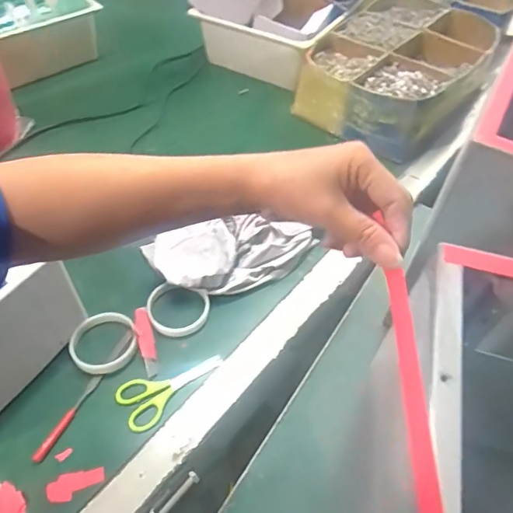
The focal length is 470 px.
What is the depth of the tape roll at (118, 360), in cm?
60.2
